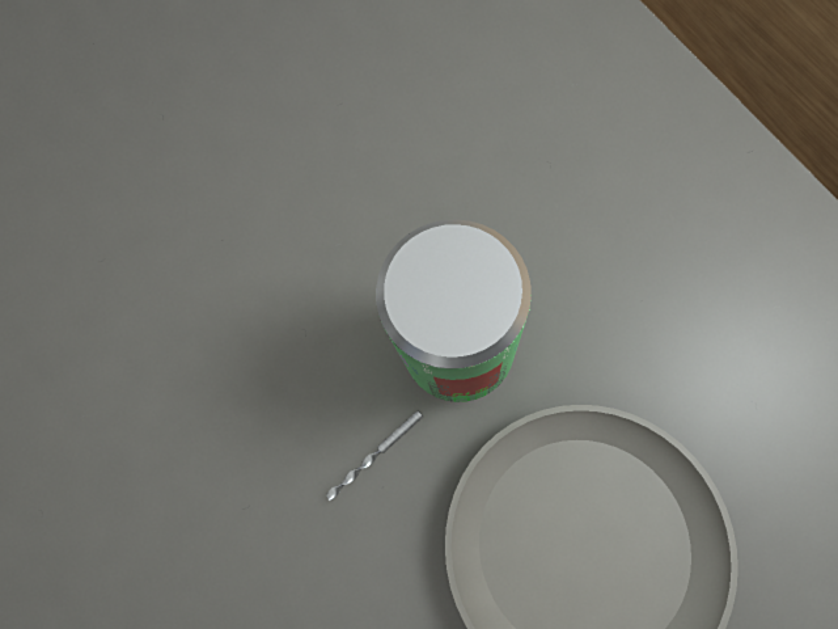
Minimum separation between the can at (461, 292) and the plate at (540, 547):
2.2 centimeters
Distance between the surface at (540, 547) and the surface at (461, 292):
16.7 centimeters
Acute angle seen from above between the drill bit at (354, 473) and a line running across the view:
42 deg
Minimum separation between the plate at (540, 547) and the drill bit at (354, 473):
4.0 centimeters
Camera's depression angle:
75 deg
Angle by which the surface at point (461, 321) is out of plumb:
90 deg
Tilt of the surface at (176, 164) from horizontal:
0 deg
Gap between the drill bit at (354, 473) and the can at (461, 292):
1.2 centimeters
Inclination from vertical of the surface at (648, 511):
90 deg
